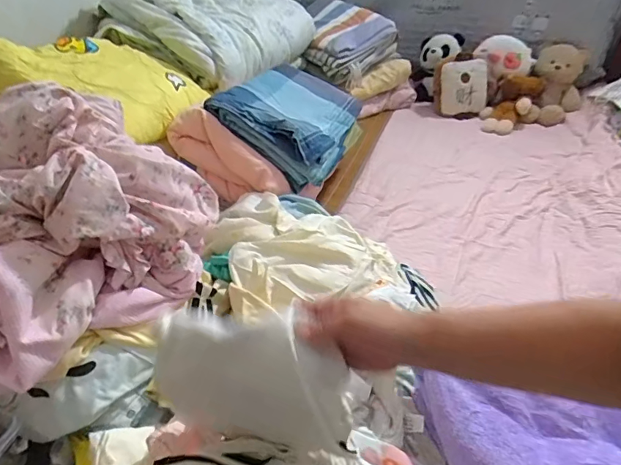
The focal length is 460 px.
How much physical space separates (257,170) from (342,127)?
11.66 inches

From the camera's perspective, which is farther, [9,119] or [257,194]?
[257,194]

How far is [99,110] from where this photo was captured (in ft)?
2.446

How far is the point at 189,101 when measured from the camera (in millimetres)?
1037

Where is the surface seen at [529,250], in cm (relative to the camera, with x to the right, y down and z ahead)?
(47.5, 3.9, 104.4)

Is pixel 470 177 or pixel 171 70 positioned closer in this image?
pixel 171 70

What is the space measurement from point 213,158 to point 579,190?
0.910 m

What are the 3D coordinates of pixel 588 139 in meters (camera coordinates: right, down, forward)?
(0.833, -0.281, 1.451)

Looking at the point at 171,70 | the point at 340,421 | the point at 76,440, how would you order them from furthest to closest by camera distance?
1. the point at 171,70
2. the point at 76,440
3. the point at 340,421

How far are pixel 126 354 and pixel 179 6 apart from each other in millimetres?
923

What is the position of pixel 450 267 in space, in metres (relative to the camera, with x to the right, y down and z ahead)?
(0.292, 0.073, 0.991)

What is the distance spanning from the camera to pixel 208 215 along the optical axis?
28.39 inches

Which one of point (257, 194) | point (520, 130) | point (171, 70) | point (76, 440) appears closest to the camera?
point (76, 440)

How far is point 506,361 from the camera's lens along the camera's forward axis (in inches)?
16.21

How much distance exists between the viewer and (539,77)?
1.615 meters

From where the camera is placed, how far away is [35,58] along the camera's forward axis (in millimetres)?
839

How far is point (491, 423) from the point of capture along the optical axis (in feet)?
1.858

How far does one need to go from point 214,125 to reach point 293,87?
304mm

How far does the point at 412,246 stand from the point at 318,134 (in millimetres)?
324

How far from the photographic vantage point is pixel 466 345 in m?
0.418

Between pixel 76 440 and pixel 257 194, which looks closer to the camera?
pixel 76 440

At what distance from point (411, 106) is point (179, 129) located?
98.1 cm

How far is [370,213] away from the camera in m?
1.114
